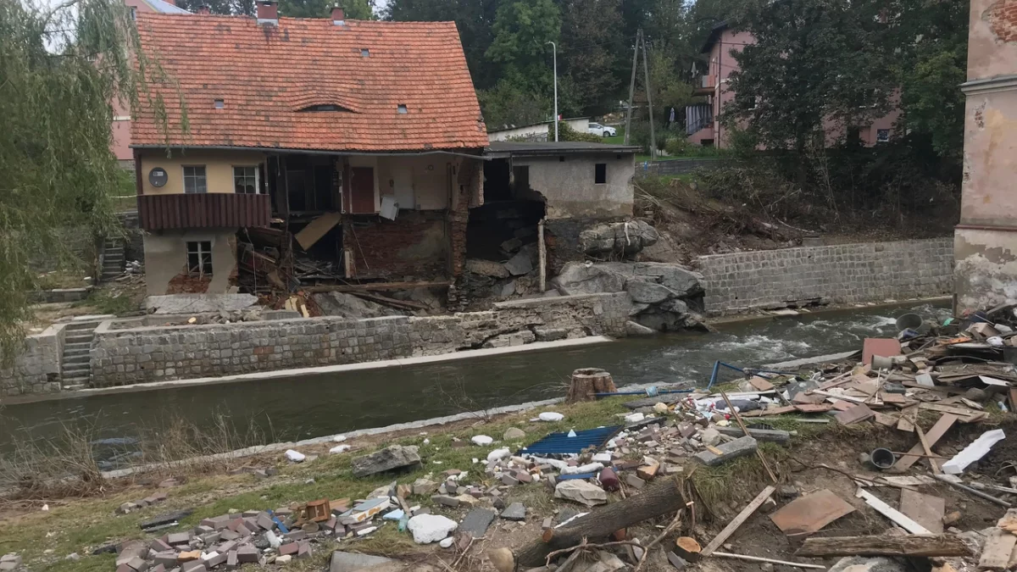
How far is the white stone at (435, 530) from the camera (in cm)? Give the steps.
Opposite edges: (411, 534), (457, 522)
Physical span ~ 36.0 cm
Span in the image = sqrt((457 - 411)**2 + (534 - 522)**2) = 48 px
Focal length ~ 730 px
Distance from the camera = focal length * physical span / span in the image = 730 * 36.0 / 48 = 547.5 cm
